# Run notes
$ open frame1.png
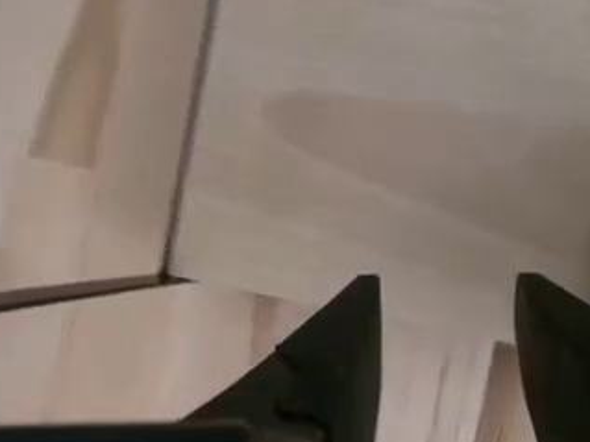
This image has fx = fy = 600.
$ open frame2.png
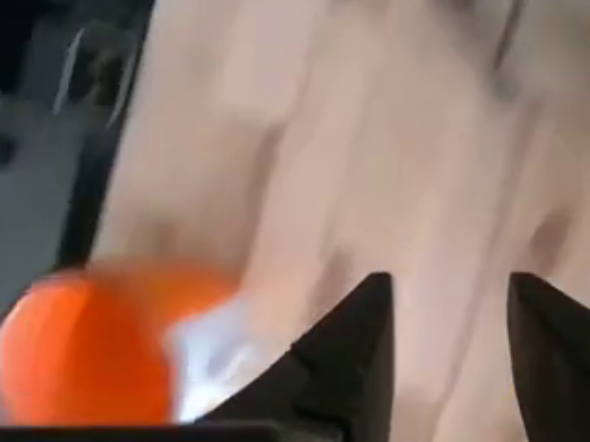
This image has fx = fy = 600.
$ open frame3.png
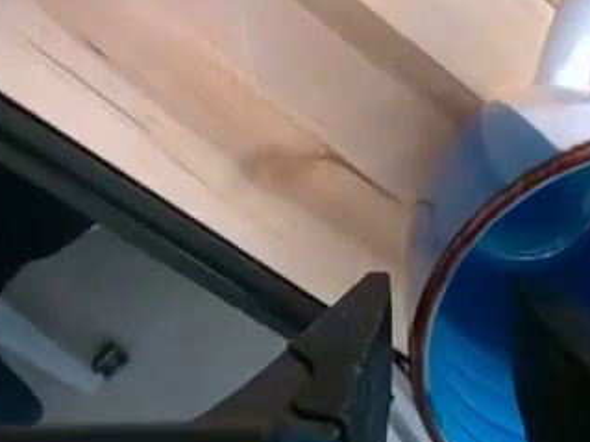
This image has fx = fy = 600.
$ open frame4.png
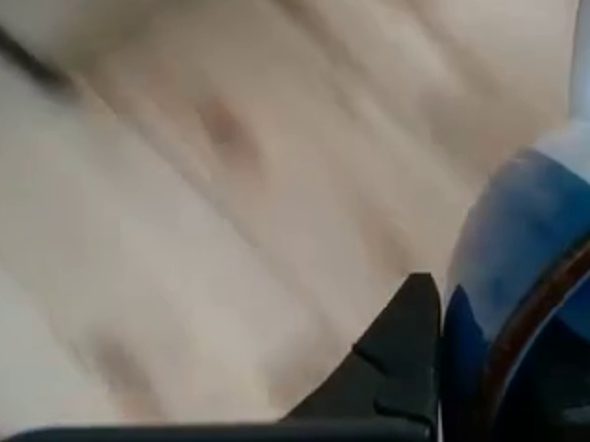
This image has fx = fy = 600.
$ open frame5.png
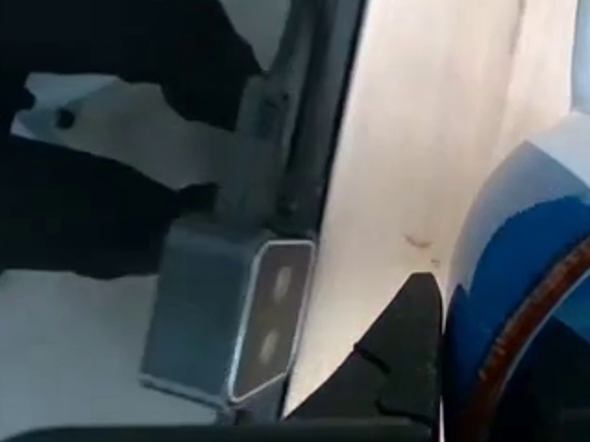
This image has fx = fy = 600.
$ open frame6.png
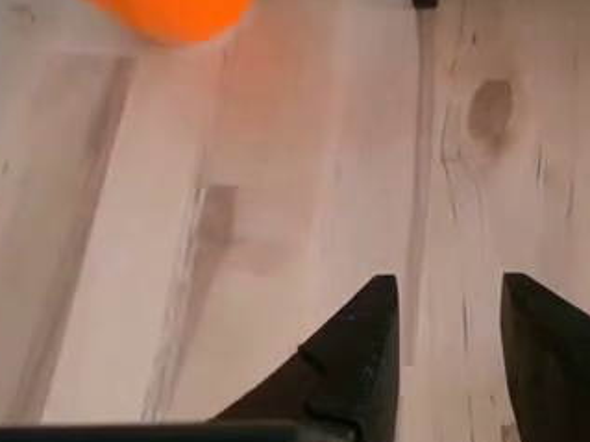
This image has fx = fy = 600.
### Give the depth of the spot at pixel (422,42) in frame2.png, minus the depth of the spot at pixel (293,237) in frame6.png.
7.7 cm

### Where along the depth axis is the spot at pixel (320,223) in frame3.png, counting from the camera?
21.9 cm

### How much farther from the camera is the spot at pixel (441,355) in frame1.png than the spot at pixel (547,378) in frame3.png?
15.8 cm

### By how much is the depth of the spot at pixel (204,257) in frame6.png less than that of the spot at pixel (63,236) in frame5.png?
32.7 cm

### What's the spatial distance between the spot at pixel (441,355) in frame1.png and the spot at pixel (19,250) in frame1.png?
18.9 cm

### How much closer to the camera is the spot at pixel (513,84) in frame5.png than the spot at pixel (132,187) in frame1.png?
8.7 cm

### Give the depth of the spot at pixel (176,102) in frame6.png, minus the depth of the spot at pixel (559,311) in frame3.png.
18.2 cm

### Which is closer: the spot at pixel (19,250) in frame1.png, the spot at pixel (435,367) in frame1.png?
the spot at pixel (435,367) in frame1.png

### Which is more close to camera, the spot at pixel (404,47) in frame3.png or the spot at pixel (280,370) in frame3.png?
the spot at pixel (280,370) in frame3.png

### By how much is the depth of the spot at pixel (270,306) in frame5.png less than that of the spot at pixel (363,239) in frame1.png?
3.3 cm

